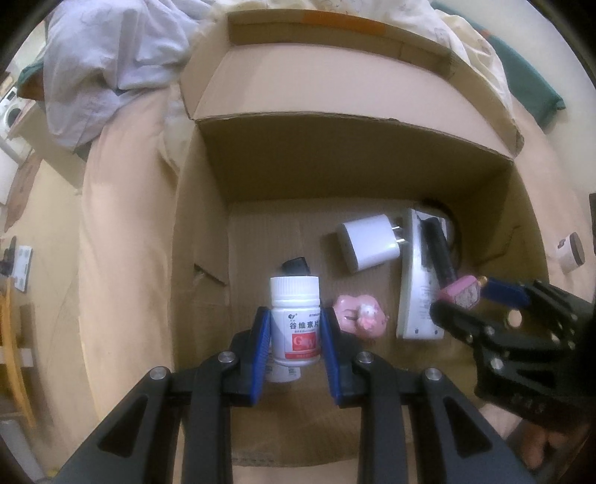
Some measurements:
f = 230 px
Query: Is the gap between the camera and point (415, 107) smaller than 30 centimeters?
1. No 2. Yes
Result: 2.
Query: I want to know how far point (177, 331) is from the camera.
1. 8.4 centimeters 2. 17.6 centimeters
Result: 1.
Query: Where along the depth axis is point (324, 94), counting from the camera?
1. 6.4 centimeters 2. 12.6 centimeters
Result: 2.
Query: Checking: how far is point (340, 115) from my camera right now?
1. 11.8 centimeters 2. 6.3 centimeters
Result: 1.
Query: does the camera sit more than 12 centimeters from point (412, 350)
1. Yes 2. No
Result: 1.
